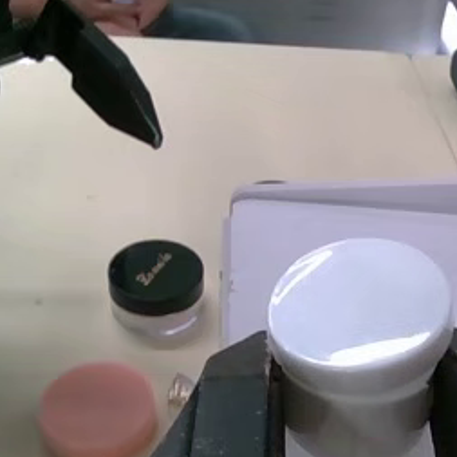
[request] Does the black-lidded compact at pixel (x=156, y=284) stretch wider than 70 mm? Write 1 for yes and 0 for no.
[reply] 0
